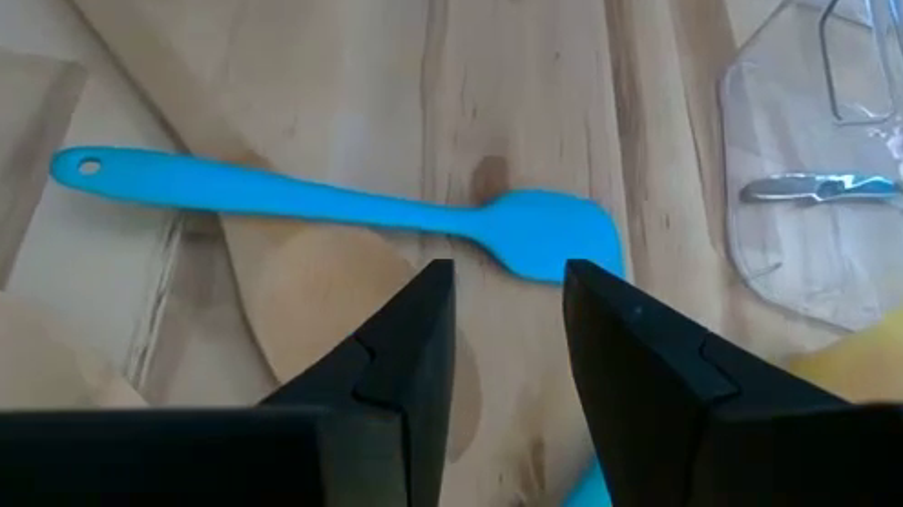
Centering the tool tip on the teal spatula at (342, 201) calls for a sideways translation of 5.2 cm left.
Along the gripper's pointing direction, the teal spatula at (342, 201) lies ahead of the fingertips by 9.4 cm.
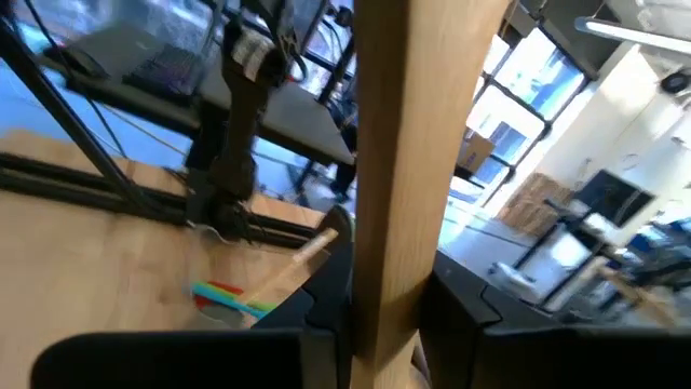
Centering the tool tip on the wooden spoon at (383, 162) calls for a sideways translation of 0.5 cm left.
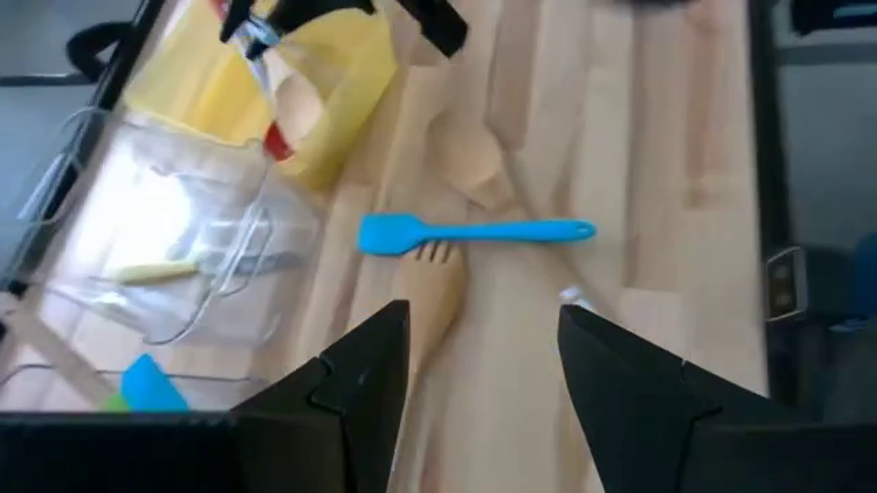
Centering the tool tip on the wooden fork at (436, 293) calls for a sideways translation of 1.5 cm left.
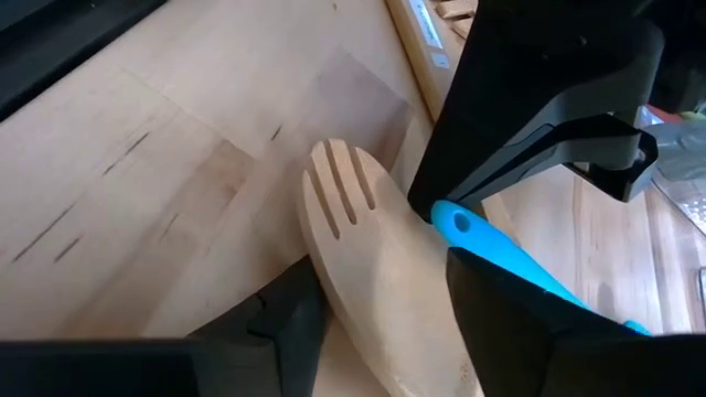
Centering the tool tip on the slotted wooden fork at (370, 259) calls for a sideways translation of 0.8 cm left.
